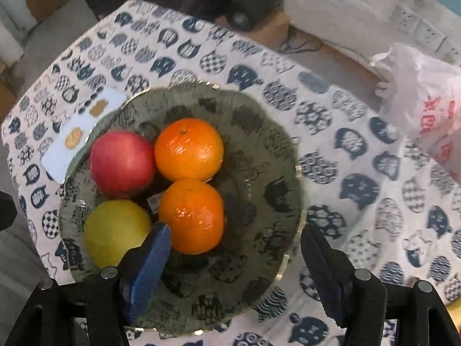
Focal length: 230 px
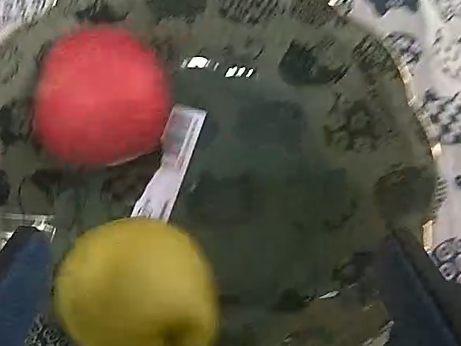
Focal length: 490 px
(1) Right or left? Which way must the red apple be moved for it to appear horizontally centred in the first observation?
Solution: right
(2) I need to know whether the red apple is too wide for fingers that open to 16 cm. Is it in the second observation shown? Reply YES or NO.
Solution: NO.
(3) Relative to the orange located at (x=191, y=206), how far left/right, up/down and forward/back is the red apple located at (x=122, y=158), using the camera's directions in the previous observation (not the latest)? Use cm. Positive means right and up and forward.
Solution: -7.0, +3.9, +2.0
